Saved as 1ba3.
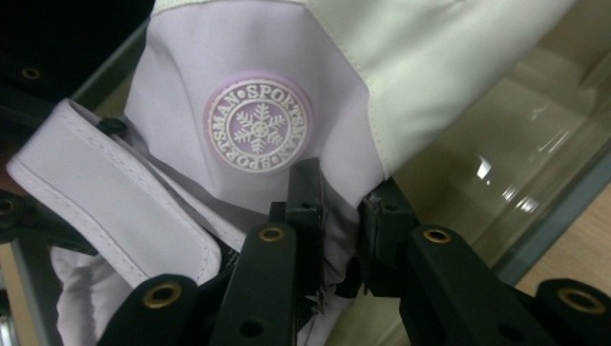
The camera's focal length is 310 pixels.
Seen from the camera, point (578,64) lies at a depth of 0.169 metres.
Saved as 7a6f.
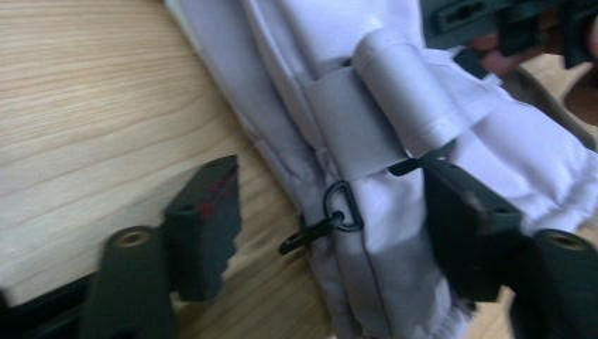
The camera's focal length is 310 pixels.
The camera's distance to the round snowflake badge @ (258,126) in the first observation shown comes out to 0.092 metres.
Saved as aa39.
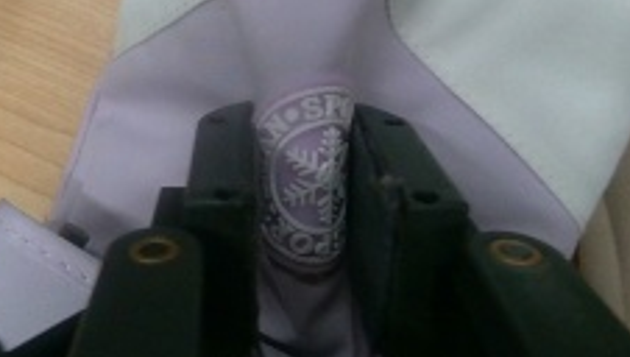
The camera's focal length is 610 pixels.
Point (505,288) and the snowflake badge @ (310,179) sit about 0.037 metres from each other.
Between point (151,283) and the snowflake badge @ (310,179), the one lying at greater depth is the snowflake badge @ (310,179).
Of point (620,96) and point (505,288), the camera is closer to point (505,288).
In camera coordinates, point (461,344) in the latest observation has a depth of 0.074 metres.
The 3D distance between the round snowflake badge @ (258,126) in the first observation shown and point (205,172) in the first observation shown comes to 0.023 metres.
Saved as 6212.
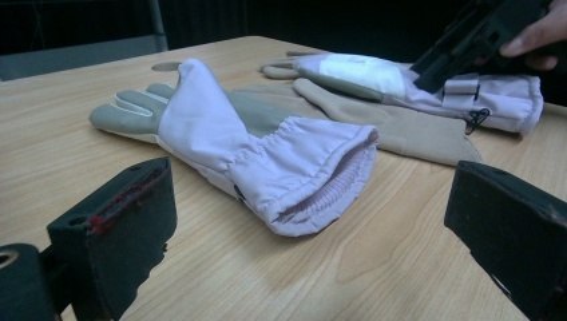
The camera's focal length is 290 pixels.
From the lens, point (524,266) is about 0.066 metres away.
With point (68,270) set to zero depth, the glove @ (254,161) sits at 0.118 metres.
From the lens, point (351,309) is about 0.134 metres away.
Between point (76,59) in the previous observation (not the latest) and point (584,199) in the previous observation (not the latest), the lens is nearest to point (584,199) in the previous observation (not the latest).
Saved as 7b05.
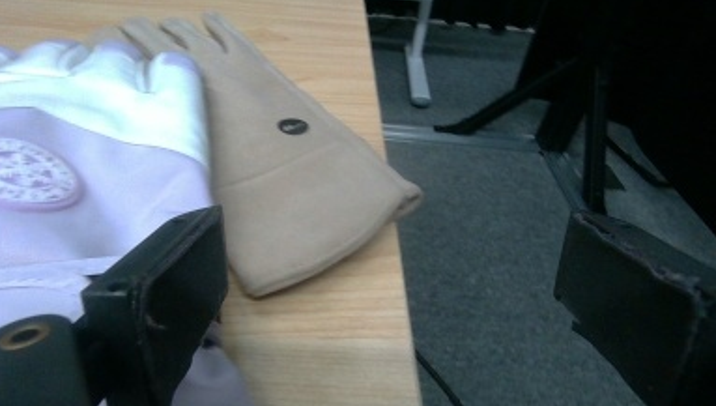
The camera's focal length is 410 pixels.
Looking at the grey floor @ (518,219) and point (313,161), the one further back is the grey floor @ (518,219).
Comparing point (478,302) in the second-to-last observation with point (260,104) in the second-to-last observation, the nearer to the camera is point (478,302) in the second-to-last observation.
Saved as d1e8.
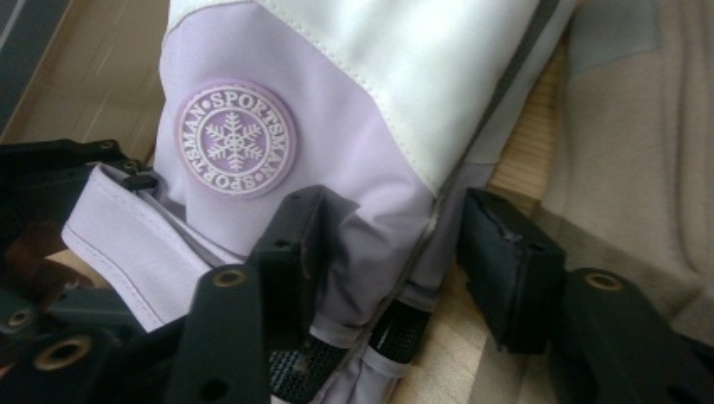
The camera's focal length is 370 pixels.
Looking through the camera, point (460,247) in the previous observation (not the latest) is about 0.997 metres away.
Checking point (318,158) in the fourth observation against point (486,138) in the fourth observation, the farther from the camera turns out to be point (486,138) in the fourth observation.
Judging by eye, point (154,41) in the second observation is 0.120 metres from the camera.
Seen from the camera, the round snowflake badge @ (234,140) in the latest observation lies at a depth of 0.094 metres.
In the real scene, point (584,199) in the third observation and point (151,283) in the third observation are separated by 0.076 metres, point to point.
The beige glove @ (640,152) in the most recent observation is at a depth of 0.081 metres.
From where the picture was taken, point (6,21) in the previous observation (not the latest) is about 0.283 metres away.
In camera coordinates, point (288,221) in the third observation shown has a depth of 0.096 metres.
